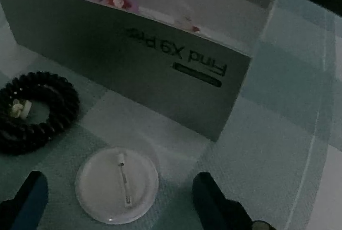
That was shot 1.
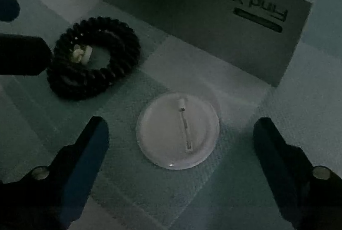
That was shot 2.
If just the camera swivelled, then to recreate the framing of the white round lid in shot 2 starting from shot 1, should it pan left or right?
left
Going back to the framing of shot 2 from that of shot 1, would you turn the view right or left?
left
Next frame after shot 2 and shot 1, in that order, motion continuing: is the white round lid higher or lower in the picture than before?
lower
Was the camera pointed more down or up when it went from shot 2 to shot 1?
up
